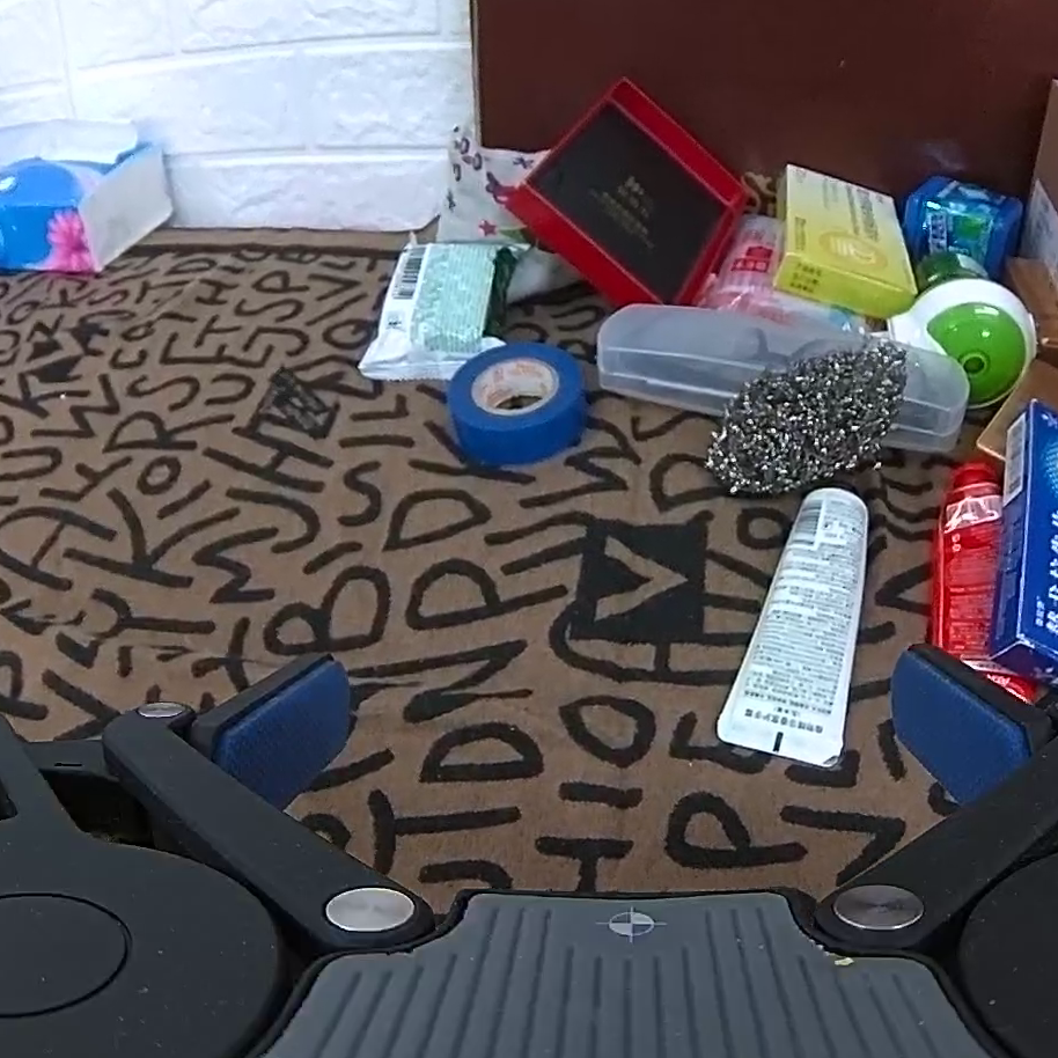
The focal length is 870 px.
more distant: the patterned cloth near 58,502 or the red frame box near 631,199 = red frame box
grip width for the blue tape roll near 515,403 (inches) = 2.2
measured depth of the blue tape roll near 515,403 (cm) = 35.7
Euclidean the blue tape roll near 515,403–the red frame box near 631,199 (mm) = 151
